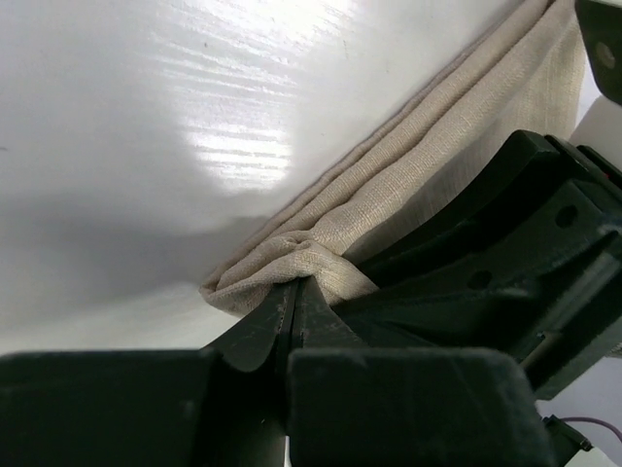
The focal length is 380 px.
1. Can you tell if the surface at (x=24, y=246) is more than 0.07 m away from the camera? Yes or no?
Yes
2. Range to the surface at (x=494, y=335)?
About 0.14 m
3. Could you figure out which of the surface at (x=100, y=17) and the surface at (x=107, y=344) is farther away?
The surface at (x=107, y=344)
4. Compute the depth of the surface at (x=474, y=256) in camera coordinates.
About 0.14 m
